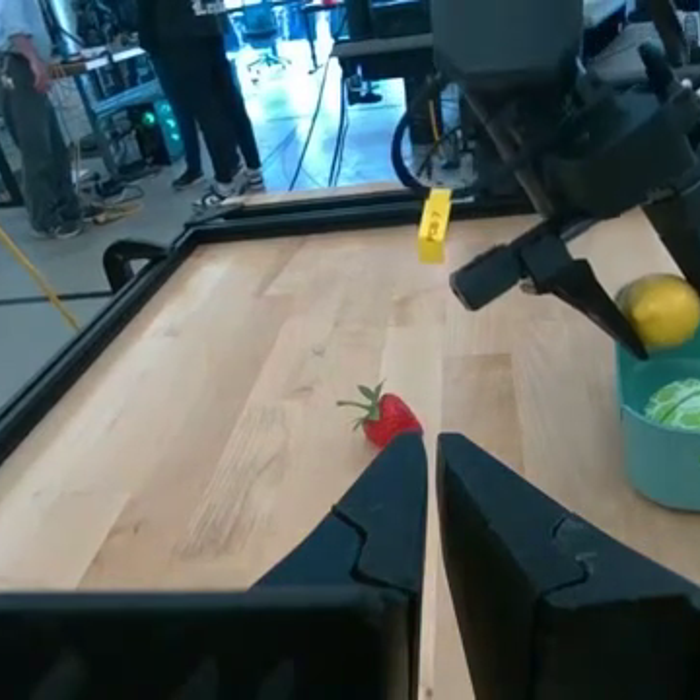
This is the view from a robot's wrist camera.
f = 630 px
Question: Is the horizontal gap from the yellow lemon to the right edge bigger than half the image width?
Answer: No.

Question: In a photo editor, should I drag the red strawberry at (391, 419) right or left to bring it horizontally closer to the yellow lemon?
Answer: Right.

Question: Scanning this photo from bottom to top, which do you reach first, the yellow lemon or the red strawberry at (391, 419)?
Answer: The red strawberry.

